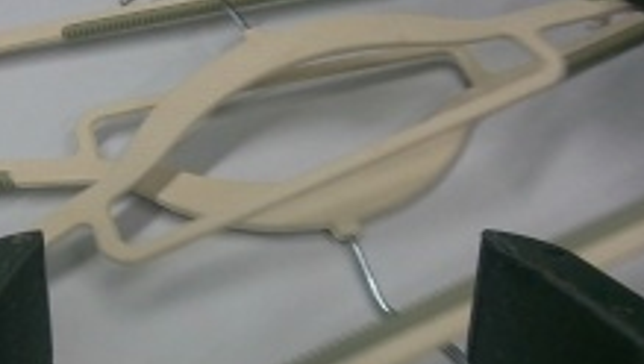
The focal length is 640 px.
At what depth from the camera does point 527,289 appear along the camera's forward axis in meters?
0.094

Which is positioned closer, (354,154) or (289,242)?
(289,242)

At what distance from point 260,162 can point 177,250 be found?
0.046 metres

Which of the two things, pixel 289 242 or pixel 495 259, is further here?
pixel 289 242

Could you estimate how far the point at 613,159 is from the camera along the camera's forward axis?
24.5 cm

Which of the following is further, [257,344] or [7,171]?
[7,171]

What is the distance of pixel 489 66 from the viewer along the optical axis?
0.273 metres

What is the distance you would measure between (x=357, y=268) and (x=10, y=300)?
136mm

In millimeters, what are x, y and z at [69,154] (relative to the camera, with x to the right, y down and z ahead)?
(-91, -10, 221)

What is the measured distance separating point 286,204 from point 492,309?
11.5 centimetres

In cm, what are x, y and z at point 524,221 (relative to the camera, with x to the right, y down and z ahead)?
(6.5, 1.4, 22.3)

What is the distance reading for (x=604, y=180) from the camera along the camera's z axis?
0.781ft

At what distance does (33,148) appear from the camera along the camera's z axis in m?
0.221

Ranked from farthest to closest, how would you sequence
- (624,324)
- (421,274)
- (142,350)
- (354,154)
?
(354,154) > (421,274) > (142,350) > (624,324)

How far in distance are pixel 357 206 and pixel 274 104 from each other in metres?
0.058

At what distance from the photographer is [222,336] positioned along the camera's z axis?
18.2cm

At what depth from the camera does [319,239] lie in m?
0.209

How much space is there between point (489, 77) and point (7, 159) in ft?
0.603

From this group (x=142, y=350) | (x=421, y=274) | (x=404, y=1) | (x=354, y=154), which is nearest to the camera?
(x=142, y=350)

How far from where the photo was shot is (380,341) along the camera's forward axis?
18.5 cm

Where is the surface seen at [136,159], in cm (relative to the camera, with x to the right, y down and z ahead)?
(-6.4, -0.8, 21.6)

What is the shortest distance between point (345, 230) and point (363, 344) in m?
0.040

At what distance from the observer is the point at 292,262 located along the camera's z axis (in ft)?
0.661
